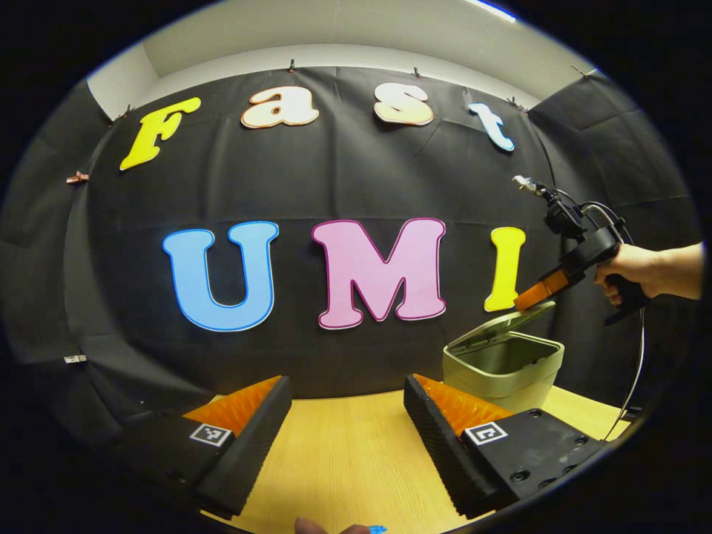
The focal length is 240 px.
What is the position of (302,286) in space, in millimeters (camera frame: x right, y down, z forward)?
(-130, 54, 570)

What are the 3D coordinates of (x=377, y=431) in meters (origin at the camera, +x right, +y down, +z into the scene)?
(0.062, 0.475, 0.469)

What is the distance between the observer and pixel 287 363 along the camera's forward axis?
1.910ft

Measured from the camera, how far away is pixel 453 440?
6.3cm

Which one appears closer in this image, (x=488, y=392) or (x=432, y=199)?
(x=488, y=392)

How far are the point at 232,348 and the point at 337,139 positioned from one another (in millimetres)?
722

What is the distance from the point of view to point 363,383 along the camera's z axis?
62.7 centimetres

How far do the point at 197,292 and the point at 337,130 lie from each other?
0.64 meters

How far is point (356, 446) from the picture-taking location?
409mm

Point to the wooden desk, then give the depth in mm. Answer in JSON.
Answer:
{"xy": [343, 453], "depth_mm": 379}

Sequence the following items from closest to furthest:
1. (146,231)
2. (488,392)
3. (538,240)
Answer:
(488,392)
(146,231)
(538,240)

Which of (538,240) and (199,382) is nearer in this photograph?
(199,382)

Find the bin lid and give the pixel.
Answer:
[498,324]

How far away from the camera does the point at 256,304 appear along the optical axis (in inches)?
21.52

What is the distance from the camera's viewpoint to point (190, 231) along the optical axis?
0.51m

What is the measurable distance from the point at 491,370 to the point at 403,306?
0.994 feet

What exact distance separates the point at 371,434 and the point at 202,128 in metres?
1.11

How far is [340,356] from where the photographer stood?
602mm

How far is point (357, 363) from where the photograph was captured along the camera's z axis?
2.009 ft
